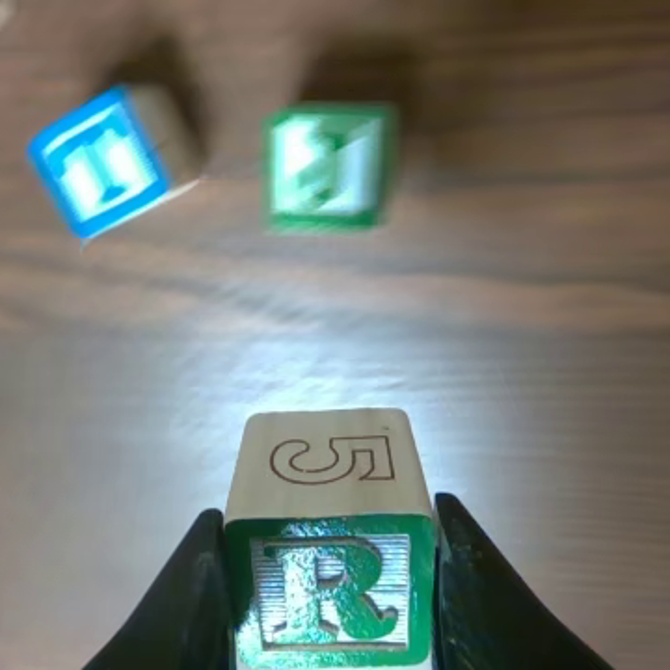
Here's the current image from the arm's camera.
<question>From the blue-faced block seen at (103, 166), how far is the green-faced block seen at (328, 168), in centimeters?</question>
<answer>6.1 centimeters</answer>
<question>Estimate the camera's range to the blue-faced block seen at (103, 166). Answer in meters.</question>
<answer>0.162 meters</answer>
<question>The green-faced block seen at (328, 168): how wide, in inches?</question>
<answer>1.3 inches</answer>
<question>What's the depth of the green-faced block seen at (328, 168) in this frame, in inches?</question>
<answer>6.0 inches</answer>
